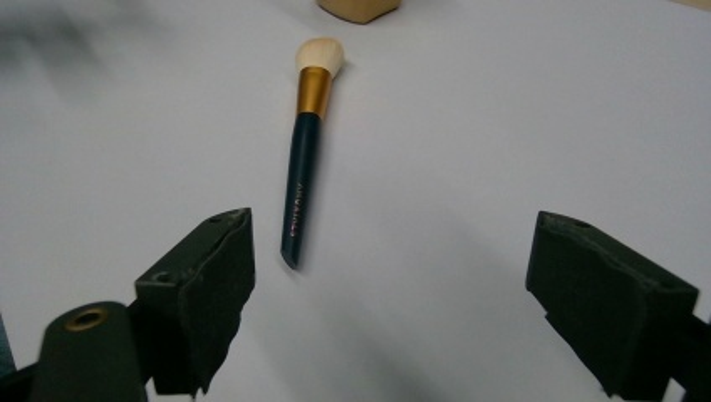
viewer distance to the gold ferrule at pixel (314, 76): 24.2 cm
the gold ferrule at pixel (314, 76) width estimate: 2.0 cm
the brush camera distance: 25.1 cm
